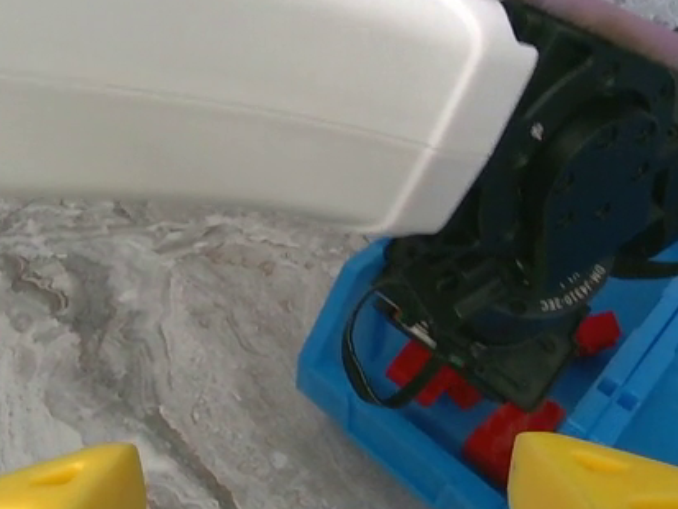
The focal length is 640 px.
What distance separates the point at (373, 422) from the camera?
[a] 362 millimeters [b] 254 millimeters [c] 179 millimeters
a

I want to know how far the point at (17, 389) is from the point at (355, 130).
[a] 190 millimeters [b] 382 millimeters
b

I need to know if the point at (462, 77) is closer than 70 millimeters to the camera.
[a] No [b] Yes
a

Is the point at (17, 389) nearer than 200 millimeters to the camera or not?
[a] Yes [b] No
b

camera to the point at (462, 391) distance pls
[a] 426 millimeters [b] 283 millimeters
a

